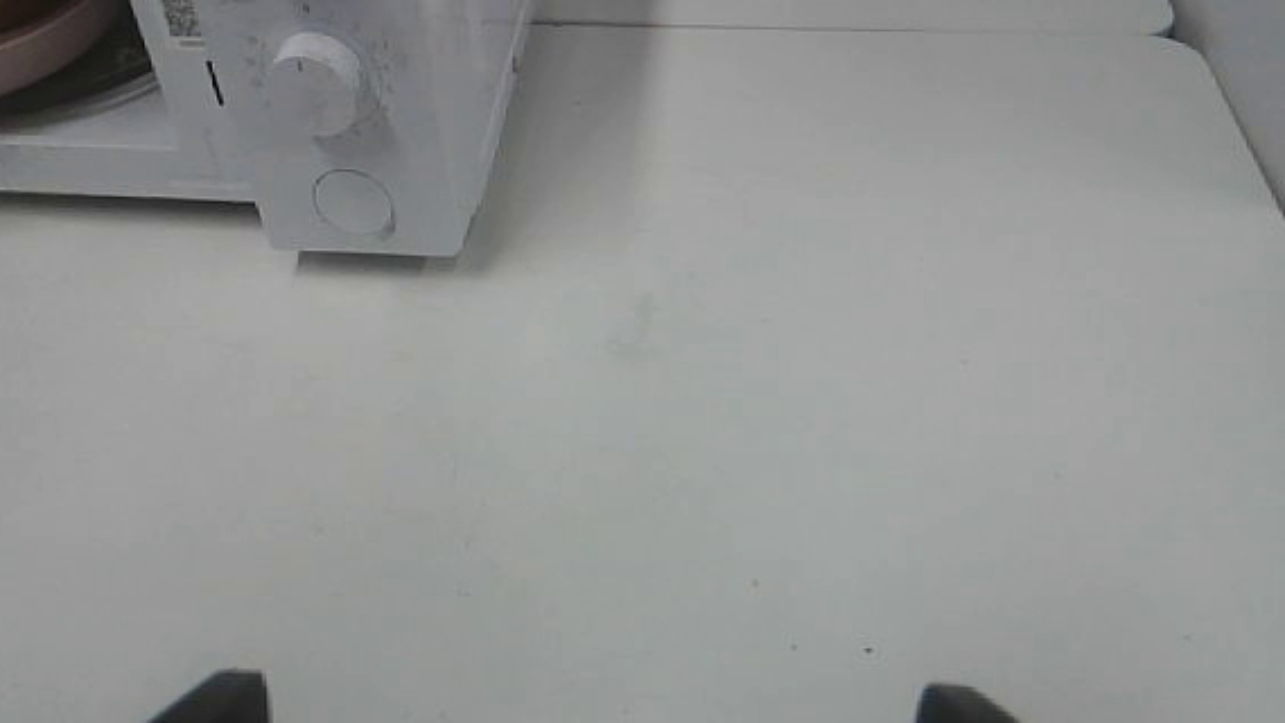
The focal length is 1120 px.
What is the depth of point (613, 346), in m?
0.508
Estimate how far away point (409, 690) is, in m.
0.398
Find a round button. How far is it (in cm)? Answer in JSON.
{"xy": [351, 199], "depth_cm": 50.8}
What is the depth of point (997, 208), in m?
0.563
